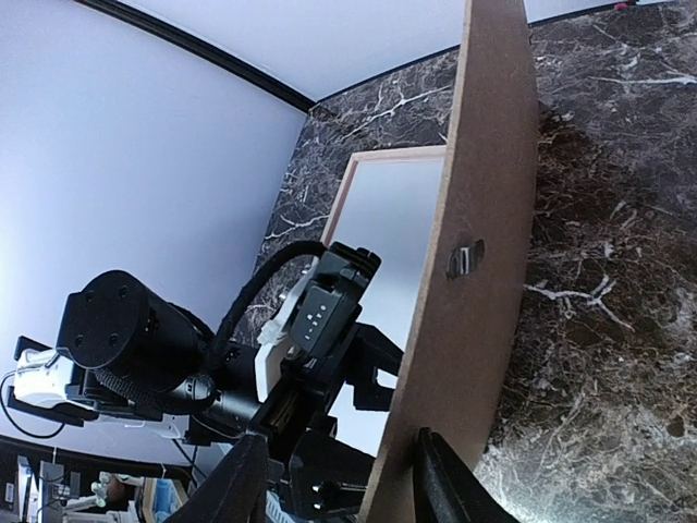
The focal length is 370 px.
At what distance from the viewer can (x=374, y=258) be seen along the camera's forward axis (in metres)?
0.170

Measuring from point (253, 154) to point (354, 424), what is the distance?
2.193 feet

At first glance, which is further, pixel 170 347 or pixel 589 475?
pixel 589 475

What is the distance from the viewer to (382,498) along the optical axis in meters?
0.083

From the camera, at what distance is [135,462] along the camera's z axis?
735 millimetres

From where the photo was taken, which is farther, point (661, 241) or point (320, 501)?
point (661, 241)

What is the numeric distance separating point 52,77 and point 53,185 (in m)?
0.239

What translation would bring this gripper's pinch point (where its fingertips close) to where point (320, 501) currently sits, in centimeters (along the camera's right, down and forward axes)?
(-1.0, 7.6, 7.8)

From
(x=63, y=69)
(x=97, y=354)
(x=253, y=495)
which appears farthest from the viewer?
(x=63, y=69)

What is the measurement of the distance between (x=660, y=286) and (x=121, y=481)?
1.586 meters

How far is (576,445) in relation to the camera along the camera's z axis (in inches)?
9.84

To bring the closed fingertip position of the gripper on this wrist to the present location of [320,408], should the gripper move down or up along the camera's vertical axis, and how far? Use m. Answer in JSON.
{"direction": "down", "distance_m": 0.029}

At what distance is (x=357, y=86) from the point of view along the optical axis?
758 millimetres

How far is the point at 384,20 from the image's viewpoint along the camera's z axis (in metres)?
0.543

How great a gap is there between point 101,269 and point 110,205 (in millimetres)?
137

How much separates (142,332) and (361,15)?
24.21 inches

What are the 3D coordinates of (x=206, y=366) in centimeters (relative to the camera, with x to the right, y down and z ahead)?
(-7.9, 6.2, 20.8)

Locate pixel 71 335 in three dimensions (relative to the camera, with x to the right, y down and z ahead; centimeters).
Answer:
(-14.5, 3.9, 16.4)

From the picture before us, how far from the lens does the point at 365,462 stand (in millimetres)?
163

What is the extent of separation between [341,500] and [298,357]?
0.277 ft

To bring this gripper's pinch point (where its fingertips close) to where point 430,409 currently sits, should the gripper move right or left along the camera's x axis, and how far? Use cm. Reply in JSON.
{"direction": "right", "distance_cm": 2.8}

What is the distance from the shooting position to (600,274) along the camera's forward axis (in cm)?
28.1

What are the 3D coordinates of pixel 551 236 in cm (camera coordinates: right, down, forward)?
(21.3, -2.5, 33.2)

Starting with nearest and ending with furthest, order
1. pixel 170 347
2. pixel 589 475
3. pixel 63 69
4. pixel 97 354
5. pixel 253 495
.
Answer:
pixel 253 495 < pixel 97 354 < pixel 170 347 < pixel 589 475 < pixel 63 69

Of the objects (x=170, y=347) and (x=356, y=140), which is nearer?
(x=170, y=347)

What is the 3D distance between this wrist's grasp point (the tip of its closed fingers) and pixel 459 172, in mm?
86

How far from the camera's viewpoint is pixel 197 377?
0.205 m
